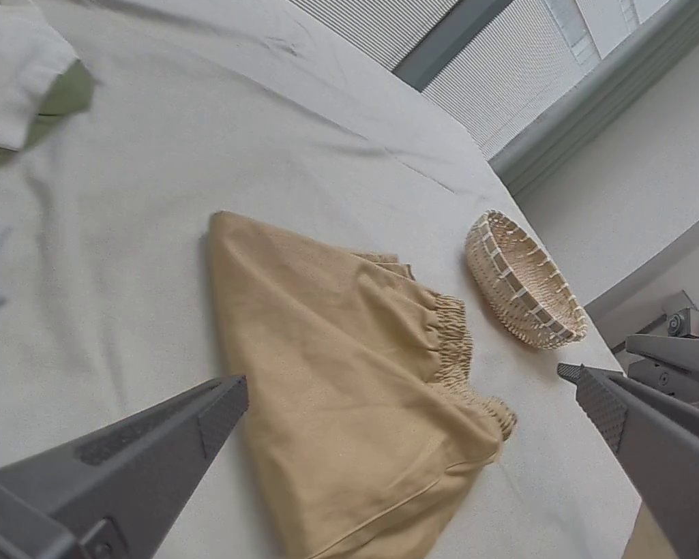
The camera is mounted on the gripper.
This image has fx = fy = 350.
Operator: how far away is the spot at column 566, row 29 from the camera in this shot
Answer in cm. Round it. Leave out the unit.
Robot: 111
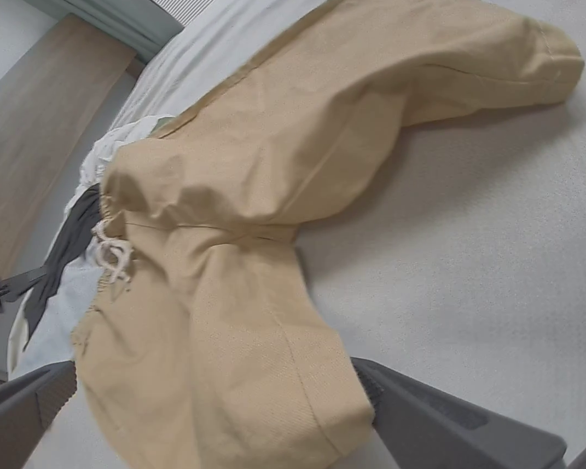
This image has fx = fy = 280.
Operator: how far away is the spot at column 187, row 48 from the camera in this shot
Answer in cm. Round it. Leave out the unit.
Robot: 64
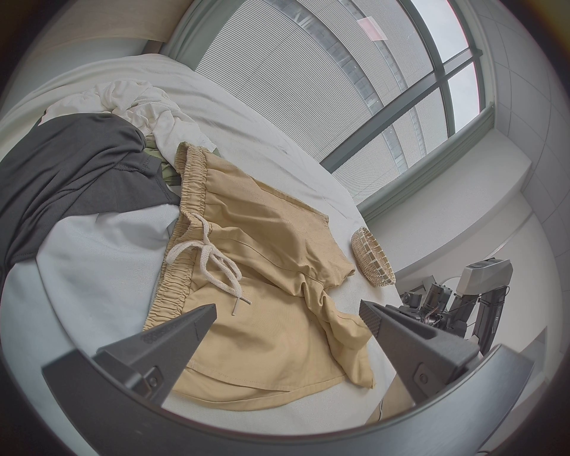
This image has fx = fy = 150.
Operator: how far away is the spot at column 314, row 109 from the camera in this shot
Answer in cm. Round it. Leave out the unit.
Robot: 101
